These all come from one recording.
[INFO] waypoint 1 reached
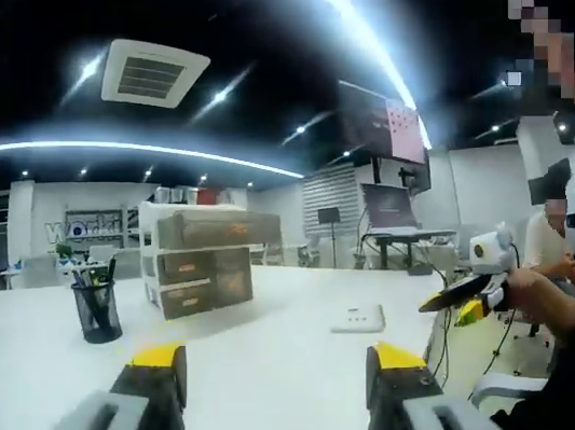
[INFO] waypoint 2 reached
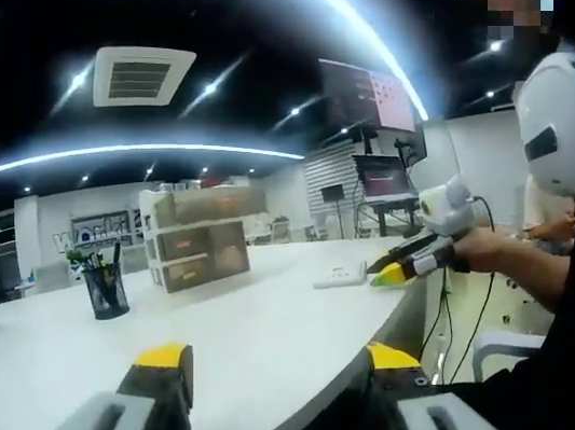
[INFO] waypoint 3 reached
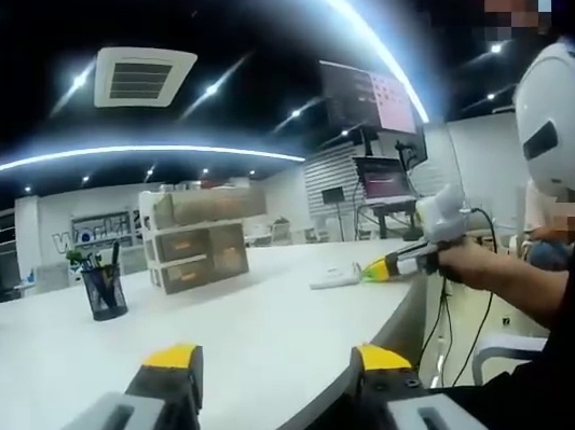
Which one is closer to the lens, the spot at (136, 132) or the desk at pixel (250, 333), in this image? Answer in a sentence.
The desk at pixel (250, 333) is nearer.
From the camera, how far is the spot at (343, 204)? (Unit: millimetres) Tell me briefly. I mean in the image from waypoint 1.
Approximately 5508mm.
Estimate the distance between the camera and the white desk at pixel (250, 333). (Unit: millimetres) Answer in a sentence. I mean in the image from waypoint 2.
The camera is 227mm from the white desk at pixel (250, 333).
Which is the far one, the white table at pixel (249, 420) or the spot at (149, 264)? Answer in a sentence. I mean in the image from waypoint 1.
The spot at (149, 264) lies farther out.
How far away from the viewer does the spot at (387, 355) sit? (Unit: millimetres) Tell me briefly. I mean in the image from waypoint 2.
85mm from the camera.
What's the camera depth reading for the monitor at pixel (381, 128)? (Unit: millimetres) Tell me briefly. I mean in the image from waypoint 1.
981mm from the camera.
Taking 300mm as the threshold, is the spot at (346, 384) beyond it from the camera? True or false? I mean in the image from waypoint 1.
False.
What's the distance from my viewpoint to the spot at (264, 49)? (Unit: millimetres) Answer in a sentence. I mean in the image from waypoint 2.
The depth is 2156mm.
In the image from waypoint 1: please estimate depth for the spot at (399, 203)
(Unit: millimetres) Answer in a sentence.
The depth is 1085mm.
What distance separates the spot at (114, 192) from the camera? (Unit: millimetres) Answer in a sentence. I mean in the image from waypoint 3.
It's 4213mm away.
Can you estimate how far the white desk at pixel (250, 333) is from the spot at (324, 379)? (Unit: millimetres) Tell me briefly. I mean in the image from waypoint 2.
About 119mm, straight-line.
